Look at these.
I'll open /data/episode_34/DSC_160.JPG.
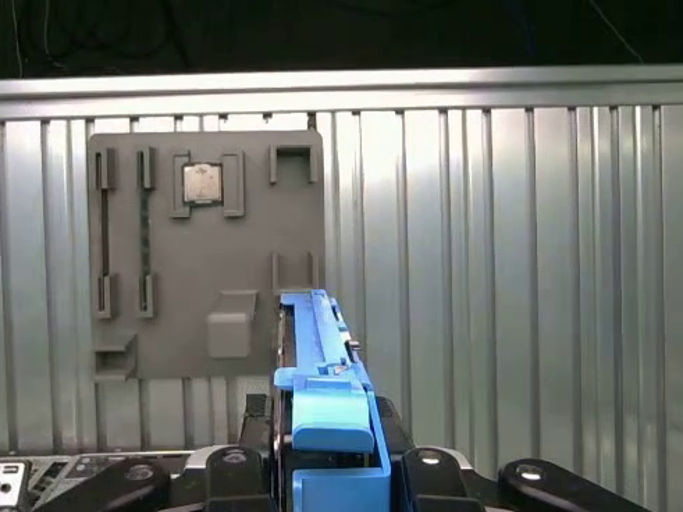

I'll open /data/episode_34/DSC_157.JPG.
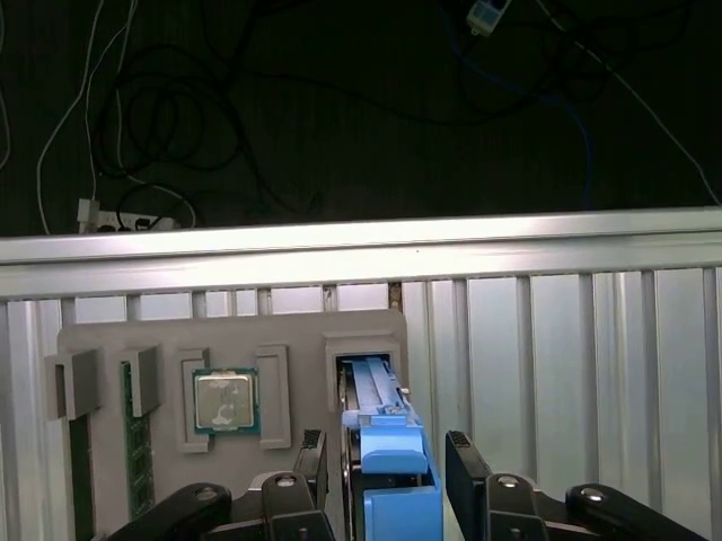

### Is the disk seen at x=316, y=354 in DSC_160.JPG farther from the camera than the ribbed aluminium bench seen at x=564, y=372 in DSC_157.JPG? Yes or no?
No

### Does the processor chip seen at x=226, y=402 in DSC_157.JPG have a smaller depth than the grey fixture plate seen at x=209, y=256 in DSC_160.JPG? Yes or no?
Yes

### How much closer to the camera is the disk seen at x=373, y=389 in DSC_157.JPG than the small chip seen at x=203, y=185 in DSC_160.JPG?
29.8 centimeters

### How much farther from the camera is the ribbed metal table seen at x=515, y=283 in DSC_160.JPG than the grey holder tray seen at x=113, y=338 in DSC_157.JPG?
24.4 centimeters

